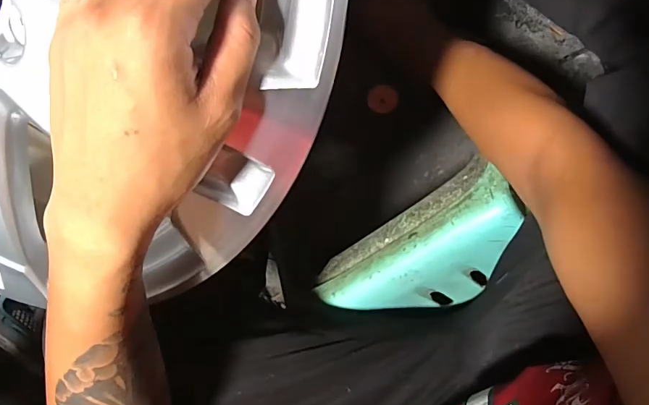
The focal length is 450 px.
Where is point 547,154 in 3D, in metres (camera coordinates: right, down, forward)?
(0.144, -0.028, 0.262)

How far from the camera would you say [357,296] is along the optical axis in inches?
17.72

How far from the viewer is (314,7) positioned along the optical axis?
0.575ft

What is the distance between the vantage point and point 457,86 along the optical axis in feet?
1.195

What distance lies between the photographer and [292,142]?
210 mm

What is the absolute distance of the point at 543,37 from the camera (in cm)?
66.0

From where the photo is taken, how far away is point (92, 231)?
0.169 meters

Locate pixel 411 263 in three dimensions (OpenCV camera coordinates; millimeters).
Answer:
(82, 59, 418)

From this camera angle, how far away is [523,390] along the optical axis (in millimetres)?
264

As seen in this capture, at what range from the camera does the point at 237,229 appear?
9.58 inches

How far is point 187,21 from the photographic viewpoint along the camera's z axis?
151 millimetres

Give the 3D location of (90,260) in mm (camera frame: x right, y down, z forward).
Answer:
(-101, 28, 174)
